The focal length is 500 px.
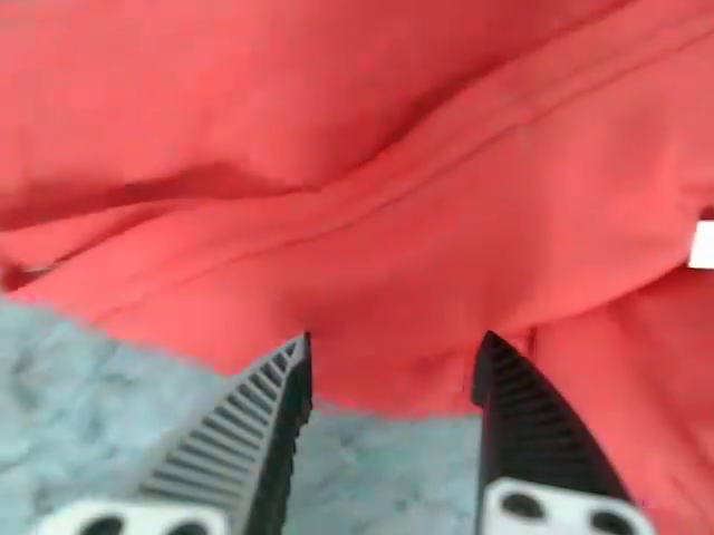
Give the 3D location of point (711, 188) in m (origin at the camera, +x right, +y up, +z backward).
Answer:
(0.112, 0.025, -0.159)

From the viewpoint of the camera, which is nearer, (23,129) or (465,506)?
(23,129)

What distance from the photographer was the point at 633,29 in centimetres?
14.7

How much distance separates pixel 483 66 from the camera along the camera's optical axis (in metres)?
0.149

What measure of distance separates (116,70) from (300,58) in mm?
51

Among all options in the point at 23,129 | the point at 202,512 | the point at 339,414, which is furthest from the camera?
the point at 339,414

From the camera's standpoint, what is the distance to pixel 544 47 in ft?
0.485

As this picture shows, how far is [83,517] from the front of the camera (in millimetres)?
71

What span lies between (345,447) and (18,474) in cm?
11.4

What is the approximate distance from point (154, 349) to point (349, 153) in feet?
0.296

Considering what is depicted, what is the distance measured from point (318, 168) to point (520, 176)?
0.064m

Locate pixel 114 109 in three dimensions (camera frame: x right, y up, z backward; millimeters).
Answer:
(-69, 46, -144)

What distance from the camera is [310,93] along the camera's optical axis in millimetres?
147

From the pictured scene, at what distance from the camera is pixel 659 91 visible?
0.501ft

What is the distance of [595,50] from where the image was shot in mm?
148

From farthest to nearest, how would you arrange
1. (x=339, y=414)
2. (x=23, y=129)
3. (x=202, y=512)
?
(x=339, y=414), (x=23, y=129), (x=202, y=512)

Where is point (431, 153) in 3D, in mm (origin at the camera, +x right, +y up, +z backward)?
(23, 35, -154)

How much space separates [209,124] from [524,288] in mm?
110

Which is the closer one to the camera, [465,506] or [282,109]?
[282,109]

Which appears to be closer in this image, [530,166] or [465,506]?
[530,166]

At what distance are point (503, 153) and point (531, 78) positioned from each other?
22 mm

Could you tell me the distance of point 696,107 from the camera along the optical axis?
6.04 inches

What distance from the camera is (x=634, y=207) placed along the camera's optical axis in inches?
6.27
